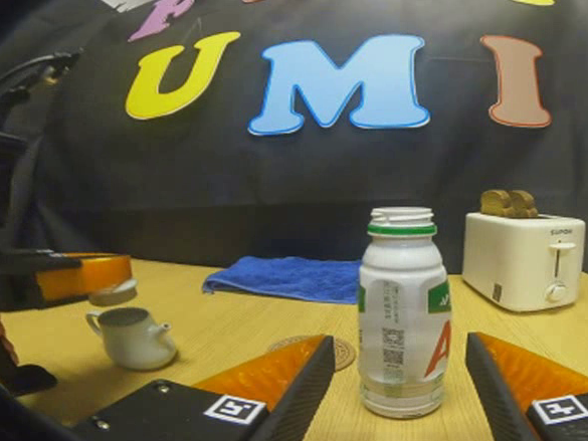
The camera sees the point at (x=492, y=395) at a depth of 8.2cm.
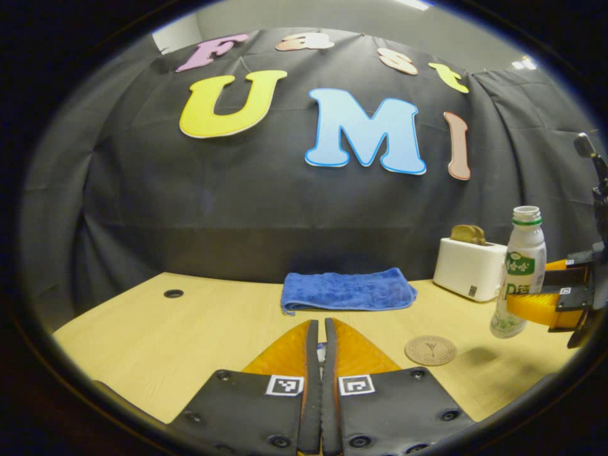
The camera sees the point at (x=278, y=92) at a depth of 52.7cm.
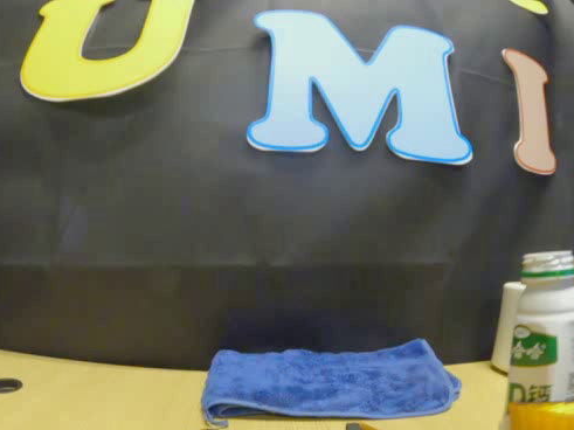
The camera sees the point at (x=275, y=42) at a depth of 61.1cm.
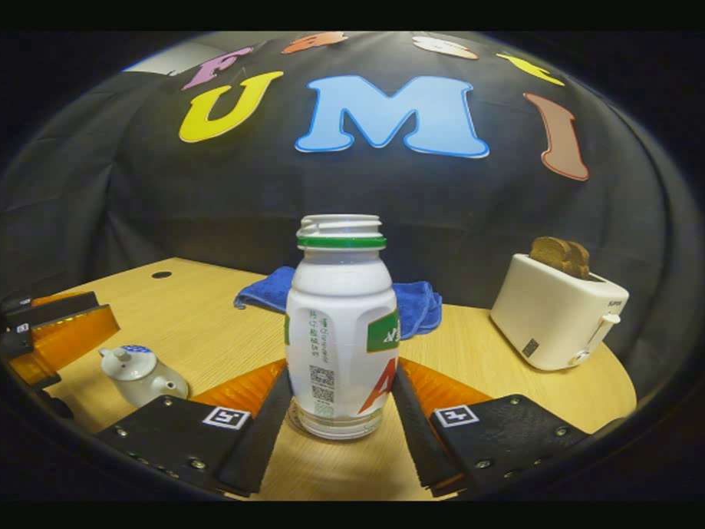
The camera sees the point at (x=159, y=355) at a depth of 20.7cm.
